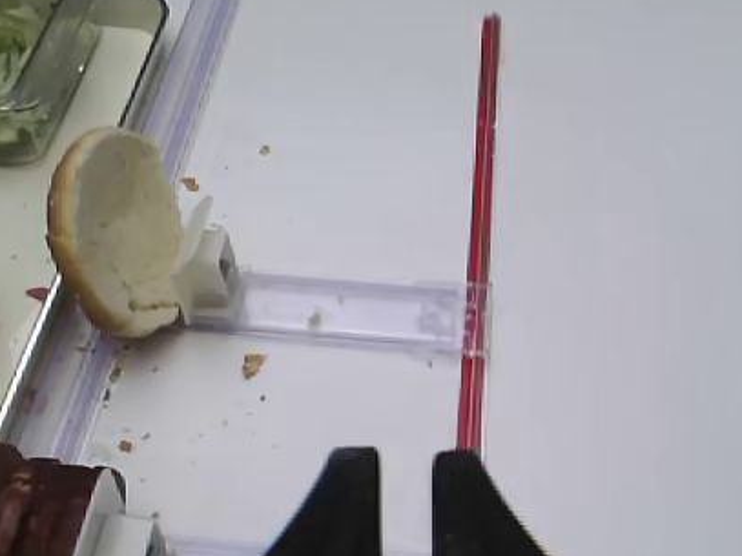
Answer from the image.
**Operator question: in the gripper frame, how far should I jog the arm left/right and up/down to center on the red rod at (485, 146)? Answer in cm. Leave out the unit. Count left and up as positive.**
(-4.5, -3.9)

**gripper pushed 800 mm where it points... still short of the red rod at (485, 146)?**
no

